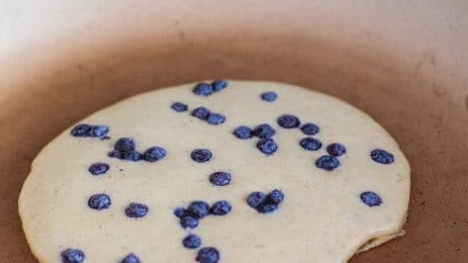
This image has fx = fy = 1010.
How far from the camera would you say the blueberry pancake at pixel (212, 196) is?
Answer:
That's 39.3 centimetres.
